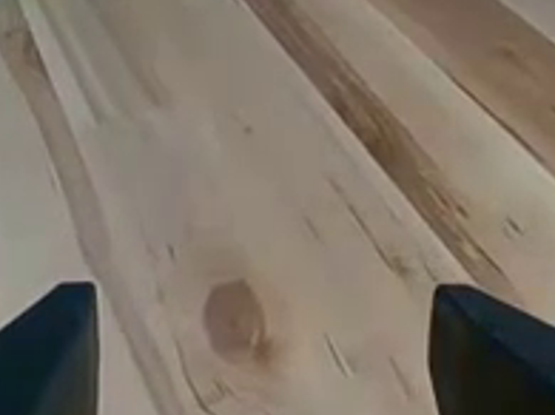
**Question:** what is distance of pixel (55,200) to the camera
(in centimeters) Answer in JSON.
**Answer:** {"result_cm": 30.1}

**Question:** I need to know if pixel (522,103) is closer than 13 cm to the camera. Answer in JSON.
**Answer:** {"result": false}

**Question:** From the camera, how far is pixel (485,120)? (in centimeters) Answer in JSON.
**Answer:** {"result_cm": 31.4}

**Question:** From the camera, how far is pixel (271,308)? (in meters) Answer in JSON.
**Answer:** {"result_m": 0.260}

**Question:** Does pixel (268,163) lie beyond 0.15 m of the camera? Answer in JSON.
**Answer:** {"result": true}

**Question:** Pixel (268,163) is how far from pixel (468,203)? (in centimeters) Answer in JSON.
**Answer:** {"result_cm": 6.5}

